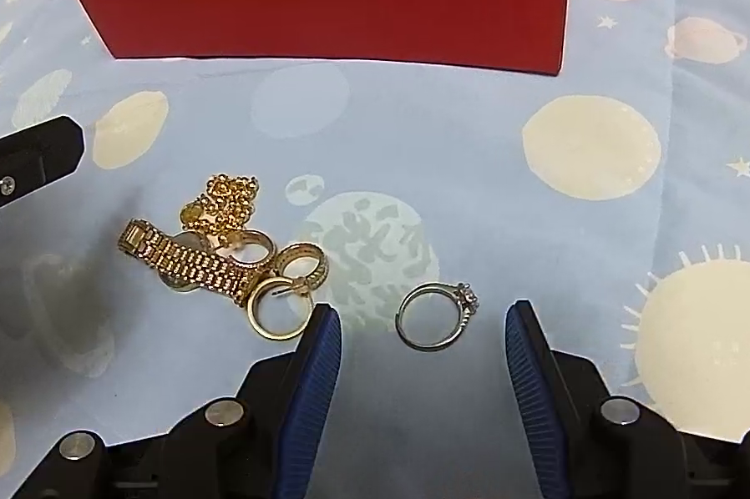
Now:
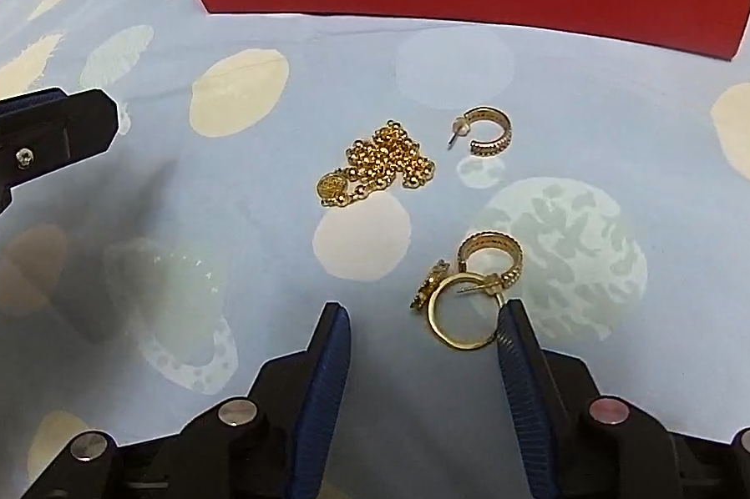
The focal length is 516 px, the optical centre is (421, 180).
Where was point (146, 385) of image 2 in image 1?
[51, 372]
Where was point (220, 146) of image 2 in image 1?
[114, 177]
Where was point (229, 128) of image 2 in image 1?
[121, 161]
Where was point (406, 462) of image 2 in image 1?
hidden
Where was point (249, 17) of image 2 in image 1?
[146, 62]
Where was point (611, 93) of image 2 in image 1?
[430, 116]
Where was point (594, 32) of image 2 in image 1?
[424, 61]
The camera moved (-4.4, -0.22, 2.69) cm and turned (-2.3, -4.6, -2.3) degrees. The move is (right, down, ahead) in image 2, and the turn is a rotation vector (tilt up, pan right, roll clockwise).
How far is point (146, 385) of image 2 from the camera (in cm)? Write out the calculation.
Same point in image 1: (51, 372)
Lens distortion: too large to triangulate
Estimated depth ≈ 13.0 cm
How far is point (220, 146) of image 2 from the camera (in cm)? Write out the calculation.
Same point in image 1: (114, 177)
Lens distortion: too large to triangulate
Estimated depth ≈ 17.9 cm
